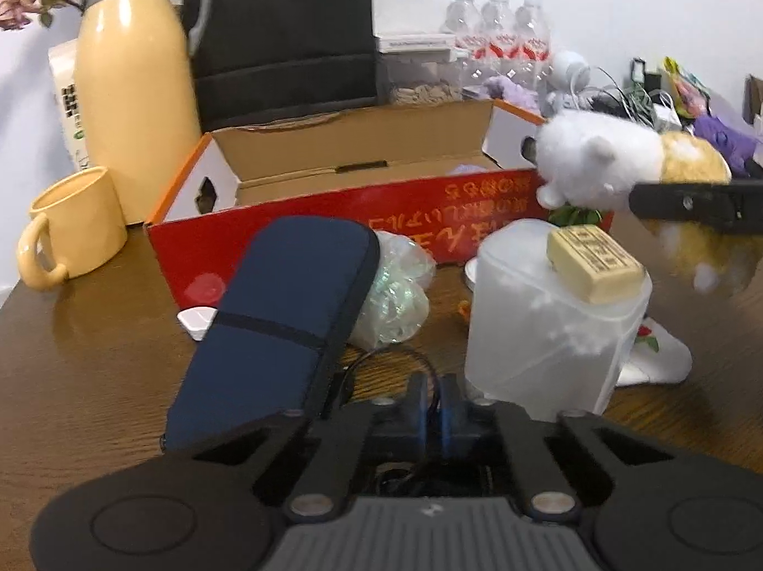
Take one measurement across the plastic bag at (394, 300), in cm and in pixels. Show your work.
Physical span ~ 5.7 cm
Edges: (384, 345), (410, 239)
Apparent span = sqrt((410 - 384)**2 + (345 - 239)**2) = 109 px
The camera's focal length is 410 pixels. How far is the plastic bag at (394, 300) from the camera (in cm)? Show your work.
Distance = focal length * physical span / apparent span = 410 * 5.7 / 109 = 21.4 cm
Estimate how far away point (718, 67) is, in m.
0.78
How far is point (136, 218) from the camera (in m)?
0.35
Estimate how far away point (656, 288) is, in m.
0.27
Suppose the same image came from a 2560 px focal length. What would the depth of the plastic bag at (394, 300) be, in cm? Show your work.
Distance = focal length * physical span / apparent span = 2560 * 5.7 / 109 = 133.9 cm
